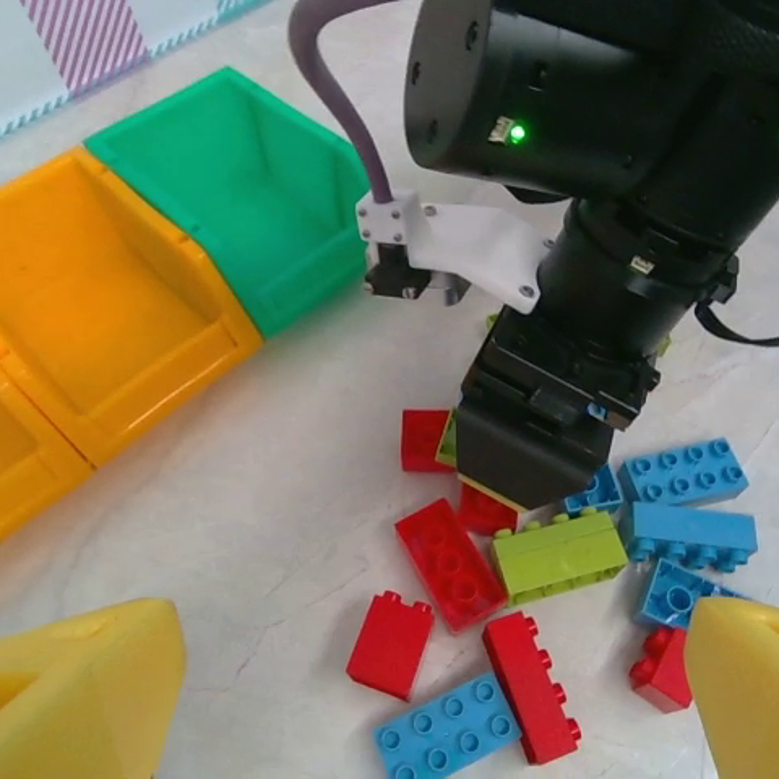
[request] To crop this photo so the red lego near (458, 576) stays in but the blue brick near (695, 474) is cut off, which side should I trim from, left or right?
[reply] right
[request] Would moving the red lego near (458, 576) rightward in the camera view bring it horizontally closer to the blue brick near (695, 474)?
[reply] yes
